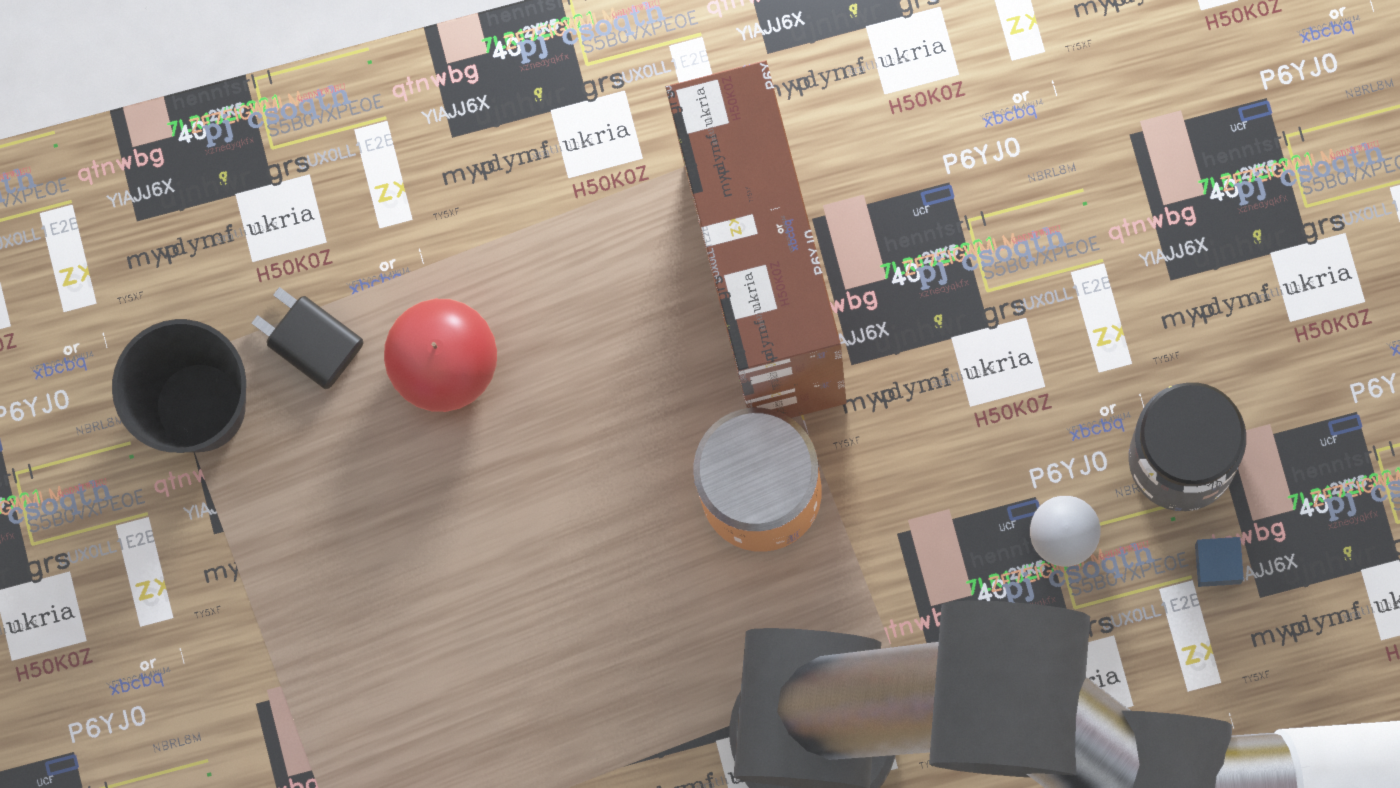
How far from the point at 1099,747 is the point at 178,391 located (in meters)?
0.737

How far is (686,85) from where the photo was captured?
107.02 inches

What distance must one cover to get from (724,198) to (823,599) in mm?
310

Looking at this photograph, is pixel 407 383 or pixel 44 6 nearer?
pixel 407 383

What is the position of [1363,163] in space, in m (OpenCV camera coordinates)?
(0.409, -0.142, 2.924)

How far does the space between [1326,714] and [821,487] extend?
0.336 meters

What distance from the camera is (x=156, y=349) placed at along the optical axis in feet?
9.465

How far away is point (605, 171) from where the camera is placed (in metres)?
2.944

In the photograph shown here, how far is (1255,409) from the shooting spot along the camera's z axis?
2904 mm

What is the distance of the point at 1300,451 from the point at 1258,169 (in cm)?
17.7

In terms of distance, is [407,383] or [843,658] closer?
[843,658]

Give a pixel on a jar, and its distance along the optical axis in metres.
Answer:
(1187, 446), 2.789 metres

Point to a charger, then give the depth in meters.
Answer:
[311, 339], 2.920 meters

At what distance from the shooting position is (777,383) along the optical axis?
9.092 feet

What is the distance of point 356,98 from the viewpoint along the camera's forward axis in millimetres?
2959

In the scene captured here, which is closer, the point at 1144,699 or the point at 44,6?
the point at 1144,699

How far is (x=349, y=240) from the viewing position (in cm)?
294.5

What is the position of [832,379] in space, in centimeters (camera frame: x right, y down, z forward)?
(7.8, -0.9, 280.8)

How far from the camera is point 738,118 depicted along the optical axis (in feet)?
8.904
